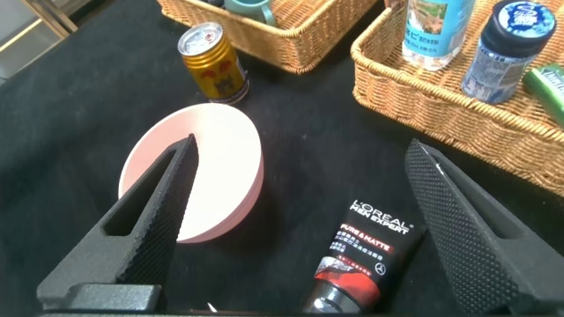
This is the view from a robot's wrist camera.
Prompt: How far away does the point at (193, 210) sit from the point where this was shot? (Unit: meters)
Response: Roughly 0.321 meters

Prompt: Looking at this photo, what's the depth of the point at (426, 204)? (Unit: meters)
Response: Roughly 0.112 meters

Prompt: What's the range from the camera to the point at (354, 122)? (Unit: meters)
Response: Roughly 0.343 meters

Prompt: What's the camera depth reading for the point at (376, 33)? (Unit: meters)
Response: Roughly 0.324 meters

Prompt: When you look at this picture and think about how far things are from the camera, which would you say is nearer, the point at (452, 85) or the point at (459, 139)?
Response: The point at (459, 139)

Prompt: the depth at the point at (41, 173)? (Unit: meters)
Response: Roughly 0.425 meters

